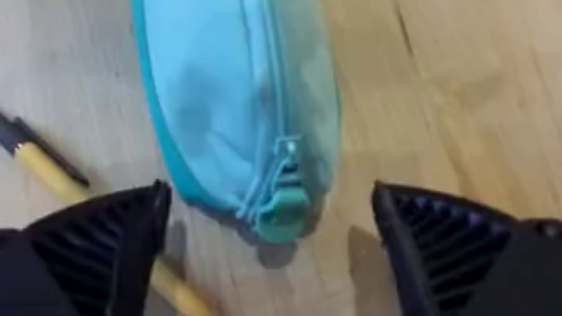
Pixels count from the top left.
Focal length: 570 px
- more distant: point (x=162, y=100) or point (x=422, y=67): point (x=422, y=67)
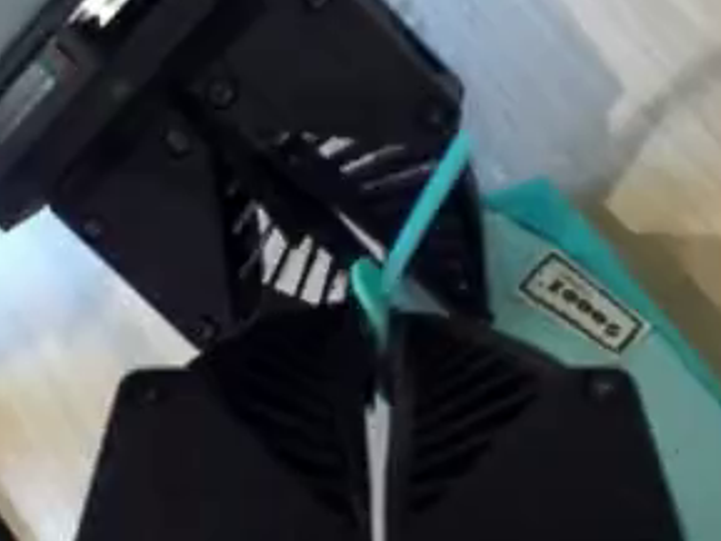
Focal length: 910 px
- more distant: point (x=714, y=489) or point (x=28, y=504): point (x=28, y=504)
